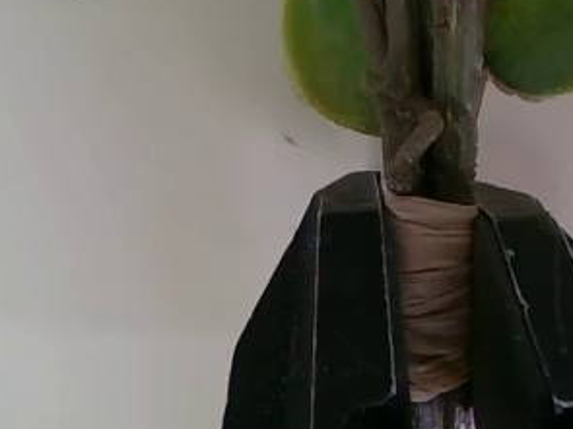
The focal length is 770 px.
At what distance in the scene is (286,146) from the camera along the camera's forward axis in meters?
0.124

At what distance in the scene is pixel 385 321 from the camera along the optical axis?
68 mm

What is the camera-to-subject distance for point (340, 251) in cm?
7.9

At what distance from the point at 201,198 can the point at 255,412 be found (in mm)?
68

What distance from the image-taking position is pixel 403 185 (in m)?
0.089

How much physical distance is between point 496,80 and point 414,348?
3.4cm

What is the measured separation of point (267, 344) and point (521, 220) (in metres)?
0.032

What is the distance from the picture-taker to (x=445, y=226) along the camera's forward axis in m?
0.085

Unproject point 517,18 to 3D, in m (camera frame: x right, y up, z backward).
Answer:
(0.027, 0.023, -0.086)

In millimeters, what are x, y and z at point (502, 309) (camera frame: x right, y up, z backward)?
(20, -9, -73)

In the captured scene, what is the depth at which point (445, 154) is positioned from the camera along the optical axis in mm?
87

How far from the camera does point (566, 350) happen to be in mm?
66

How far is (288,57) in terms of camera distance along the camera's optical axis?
0.099 m

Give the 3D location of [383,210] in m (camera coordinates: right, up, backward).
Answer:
(0.011, 0.001, -0.086)

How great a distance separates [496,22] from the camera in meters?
0.087
